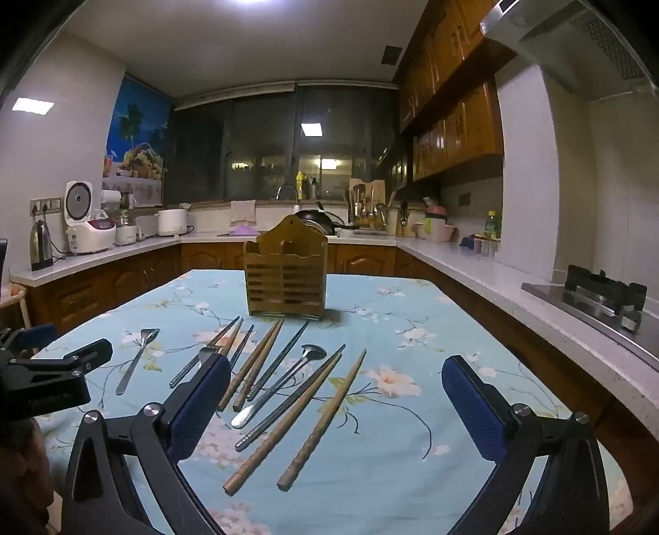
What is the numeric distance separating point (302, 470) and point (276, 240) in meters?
0.410

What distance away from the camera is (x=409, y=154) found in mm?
1978

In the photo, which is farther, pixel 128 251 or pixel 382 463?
pixel 128 251

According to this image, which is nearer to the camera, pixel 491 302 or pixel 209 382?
pixel 209 382

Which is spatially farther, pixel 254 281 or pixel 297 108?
pixel 297 108

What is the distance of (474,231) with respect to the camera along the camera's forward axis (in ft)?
4.831

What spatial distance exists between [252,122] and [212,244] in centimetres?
133.1

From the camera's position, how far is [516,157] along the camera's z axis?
700 millimetres

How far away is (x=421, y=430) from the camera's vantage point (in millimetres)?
196

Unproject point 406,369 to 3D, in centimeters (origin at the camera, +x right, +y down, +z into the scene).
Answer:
(9.0, 11.0, 30.0)

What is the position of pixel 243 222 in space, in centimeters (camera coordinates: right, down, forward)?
(-75.7, -50.2, 197.5)

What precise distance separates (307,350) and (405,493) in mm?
239

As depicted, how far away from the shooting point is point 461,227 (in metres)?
1.656

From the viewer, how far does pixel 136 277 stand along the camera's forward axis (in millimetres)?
1070

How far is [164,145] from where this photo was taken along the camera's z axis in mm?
1857

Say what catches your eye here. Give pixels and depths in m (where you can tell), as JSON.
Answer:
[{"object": "gas stove", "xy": [601, 296]}, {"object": "wooden utensil holder", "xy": [285, 280], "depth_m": 0.441}, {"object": "light blue floral cloth", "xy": [412, 329], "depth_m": 0.415}, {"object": "metal spoon", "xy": [280, 383], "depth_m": 0.268}, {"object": "lone fork", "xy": [138, 358], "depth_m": 0.266}]

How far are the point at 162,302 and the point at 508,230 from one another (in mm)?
1152

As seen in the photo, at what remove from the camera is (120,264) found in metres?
0.937
